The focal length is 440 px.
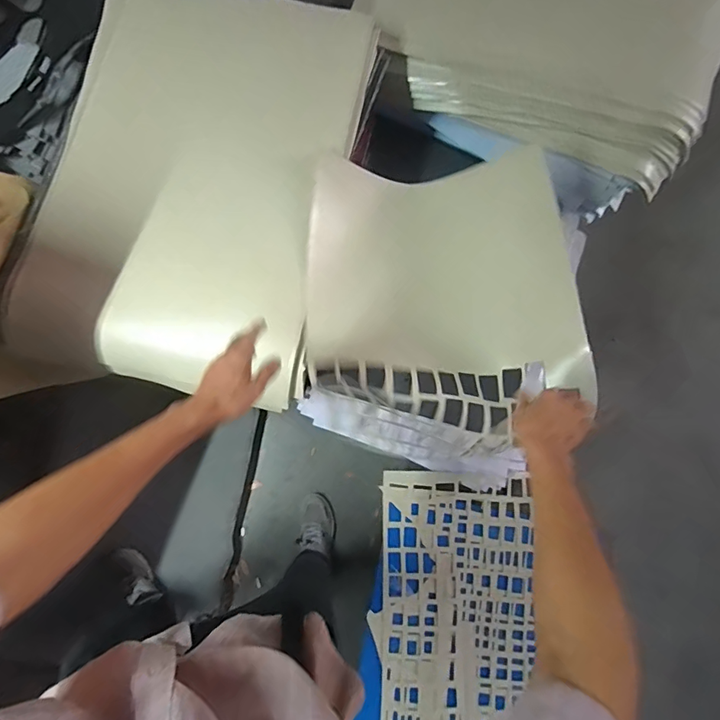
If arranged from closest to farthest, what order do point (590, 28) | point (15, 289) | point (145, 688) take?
1. point (145, 688)
2. point (15, 289)
3. point (590, 28)

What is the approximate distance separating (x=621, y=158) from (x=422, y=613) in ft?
4.35

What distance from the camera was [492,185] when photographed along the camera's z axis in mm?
919

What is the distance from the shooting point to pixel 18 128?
110.9cm

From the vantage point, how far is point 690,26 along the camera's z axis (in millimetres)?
1076

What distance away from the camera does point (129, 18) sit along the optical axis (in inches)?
38.07

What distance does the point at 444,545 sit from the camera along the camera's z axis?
122.9cm

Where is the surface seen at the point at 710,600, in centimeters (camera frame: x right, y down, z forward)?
(128.9, 88.4, 162.6)

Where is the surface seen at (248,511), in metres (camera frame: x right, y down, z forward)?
(-0.347, 0.470, 1.375)

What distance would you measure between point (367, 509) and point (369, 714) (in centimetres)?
51.4

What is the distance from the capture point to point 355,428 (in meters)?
1.16

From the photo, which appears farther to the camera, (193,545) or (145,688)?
(193,545)

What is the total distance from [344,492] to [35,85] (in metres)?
1.37

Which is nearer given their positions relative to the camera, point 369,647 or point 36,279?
point 36,279

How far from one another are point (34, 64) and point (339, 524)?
145.6 centimetres

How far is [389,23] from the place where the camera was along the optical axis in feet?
3.66

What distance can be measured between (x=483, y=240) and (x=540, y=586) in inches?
28.09

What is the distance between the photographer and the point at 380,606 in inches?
47.05

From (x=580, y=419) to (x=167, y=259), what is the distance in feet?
2.57

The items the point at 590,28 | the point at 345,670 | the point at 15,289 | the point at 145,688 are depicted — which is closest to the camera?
the point at 145,688

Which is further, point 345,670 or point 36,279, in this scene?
point 36,279

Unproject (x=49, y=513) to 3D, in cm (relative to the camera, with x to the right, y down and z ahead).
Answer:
(-26.8, 13.2, 38.1)

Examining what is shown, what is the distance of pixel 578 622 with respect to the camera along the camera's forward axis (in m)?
0.35
